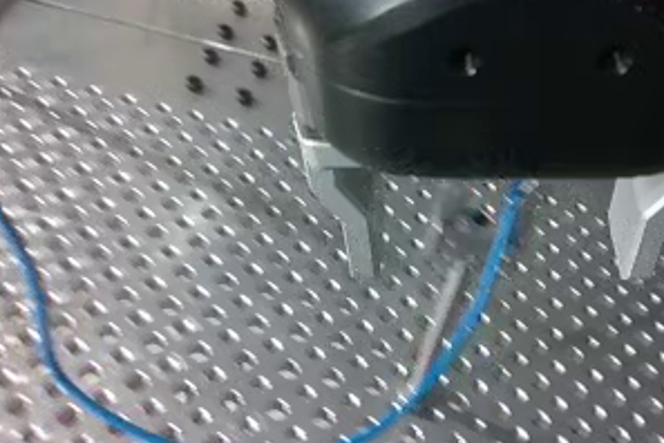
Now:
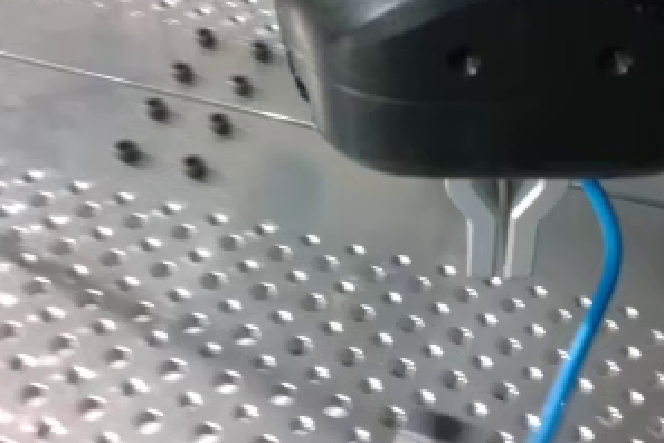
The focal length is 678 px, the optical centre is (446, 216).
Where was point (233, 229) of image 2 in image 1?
[278, 139]
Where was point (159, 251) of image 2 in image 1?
[229, 151]
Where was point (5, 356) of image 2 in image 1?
[136, 211]
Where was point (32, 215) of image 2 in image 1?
[135, 125]
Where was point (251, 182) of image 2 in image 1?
[286, 110]
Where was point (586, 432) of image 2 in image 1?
[525, 268]
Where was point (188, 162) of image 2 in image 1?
[241, 93]
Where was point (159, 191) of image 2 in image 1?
[222, 113]
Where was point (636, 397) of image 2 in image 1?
[557, 250]
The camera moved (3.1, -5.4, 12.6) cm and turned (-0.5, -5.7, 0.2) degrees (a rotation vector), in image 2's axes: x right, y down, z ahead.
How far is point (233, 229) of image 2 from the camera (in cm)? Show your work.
In image 1: (278, 139)
Lens distortion: small
Corrected for the turn = (278, 139) rotated by (0.5, 5.7, -0.2) degrees = (348, 135)
Disparity in x = 348 - 233 = 115 px
Pixels from centre = 348 - 446 = -98 px
Depth = (focal length * move right - pixels from centre * move ahead) / disparity = (678 * 3.1 - (-98) * 12.6) / 115 = (2101.8 - (-1234.8)) / 115 = 3336.6 / 115 = 29.0 cm
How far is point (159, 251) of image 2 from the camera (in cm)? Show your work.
In image 1: (229, 151)
Lens distortion: small
Corrected for the turn = (229, 151) rotated by (0.5, 5.7, -0.2) degrees = (301, 147)
Disparity in x = 301 - 159 = 142 px
Pixels from centre = 301 - 446 = -145 px
Depth = (focal length * move right - pixels from centre * move ahead) / disparity = (678 * 3.1 - (-145) * 12.6) / 142 = (2101.8 - (-1827)) / 142 = 3928.8 / 142 = 27.7 cm
